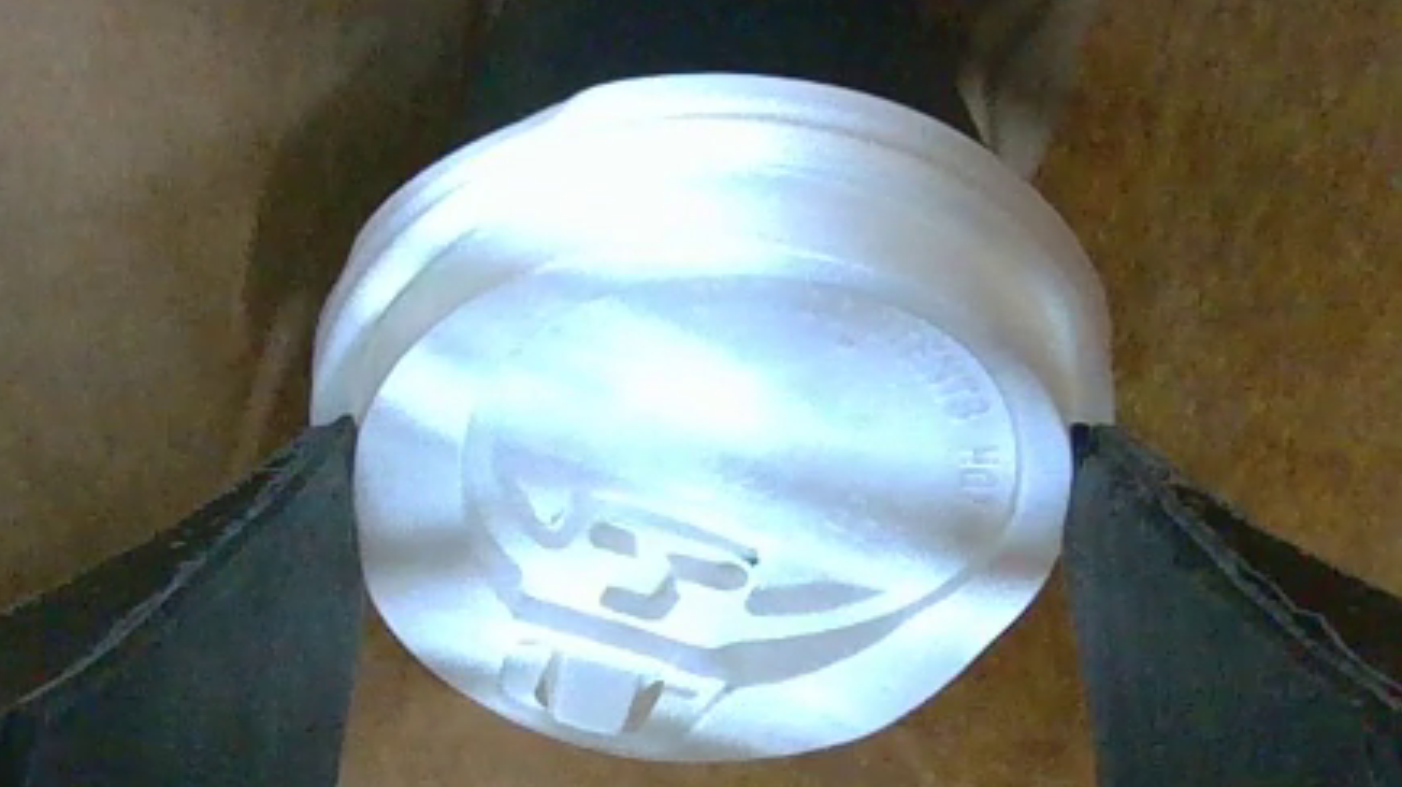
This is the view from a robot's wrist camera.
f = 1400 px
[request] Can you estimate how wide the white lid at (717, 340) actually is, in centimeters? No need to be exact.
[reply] 8cm.
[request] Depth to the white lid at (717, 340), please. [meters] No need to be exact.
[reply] 0.13m.
